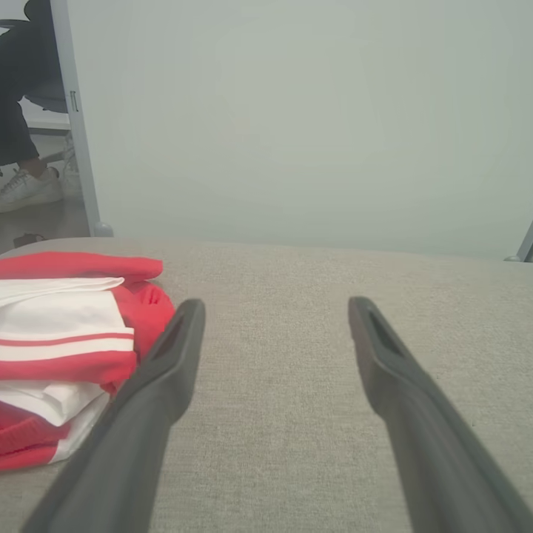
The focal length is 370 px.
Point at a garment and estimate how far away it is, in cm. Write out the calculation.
Location: (7, 65)
Edges: (1, 35), (22, 160)
Span in the image = √((22 − 1)² + (160 − 35)²) = 127 px
True span ≈ 41.7 cm
Depth = focal length × true span ÷ span in the image = 370 × 41.7 ÷ 127 = 121.5 cm
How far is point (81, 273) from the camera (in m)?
0.289
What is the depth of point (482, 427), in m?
0.259
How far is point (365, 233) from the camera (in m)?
0.826
